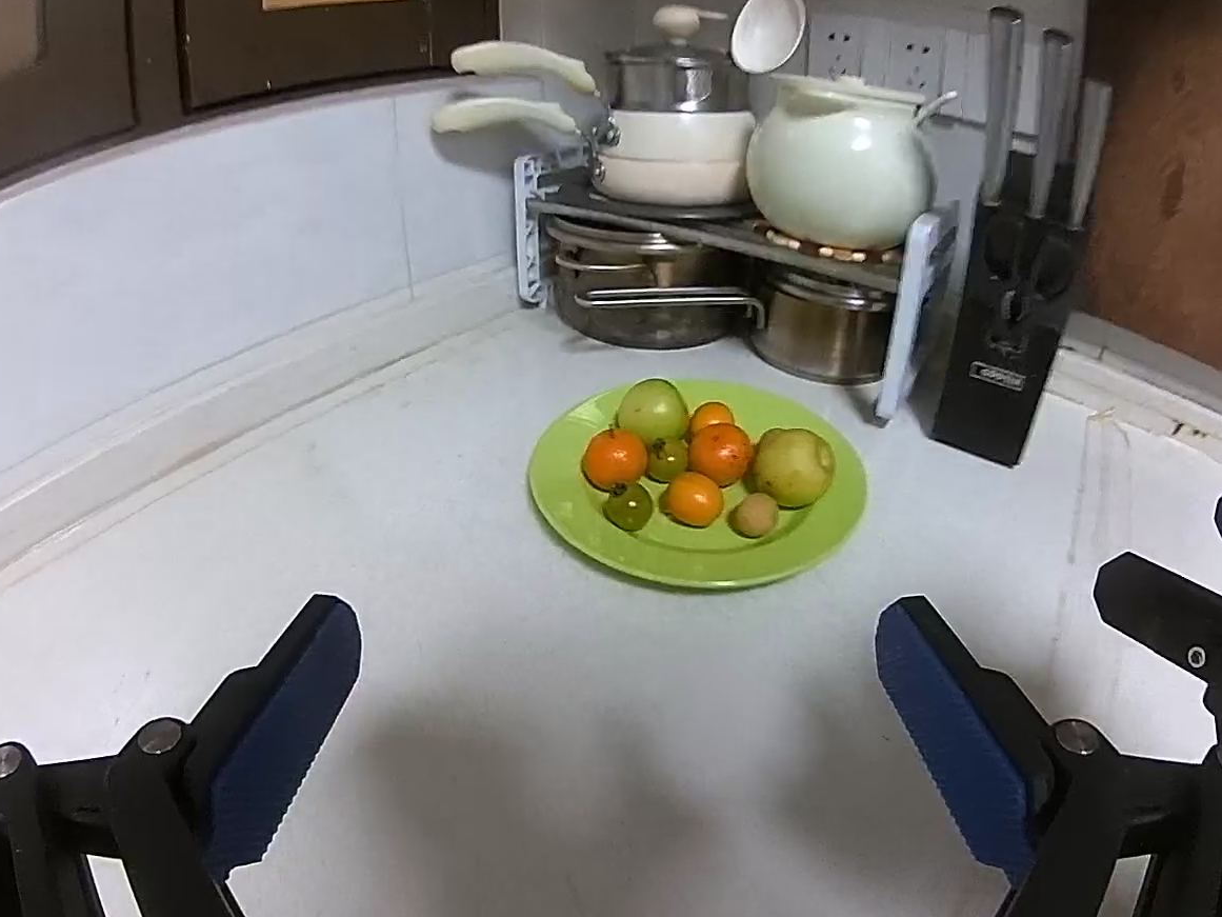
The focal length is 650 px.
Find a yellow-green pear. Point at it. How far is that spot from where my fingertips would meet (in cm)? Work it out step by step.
Where the fingertips would meet: pixel (616, 588), depth ≈ 13.1 cm
Yellow-green pear: pixel (792, 463), depth ≈ 38.8 cm
Forward = object depth - fingertip depth = 38.8 - 13.1 = 25.7 cm
Right of the fingertips ≈ 10.7 cm
Down from the fingertips ≈ -0.8 cm
Distance = √(forward² + right² + down²) = √(25.7² + 10.7² + (-0.8)²) = 27.8 cm
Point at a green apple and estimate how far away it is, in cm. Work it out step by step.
Pixel: (653, 409)
Edge pixels: (625, 392), (684, 431)
Apparent size = √((684 - 625)² + (431 - 392)²) = 71 px
Real size ≈ 4.8 cm
Depth = focal length × real size / apparent size = 650 × 4.8 / 71 = 43.9 cm
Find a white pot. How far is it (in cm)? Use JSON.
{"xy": [839, 168], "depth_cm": 42.7}
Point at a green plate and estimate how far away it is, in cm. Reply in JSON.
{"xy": [821, 537], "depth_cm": 36.7}
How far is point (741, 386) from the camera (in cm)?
51.2
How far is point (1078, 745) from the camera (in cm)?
6.1
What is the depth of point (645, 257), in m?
0.560
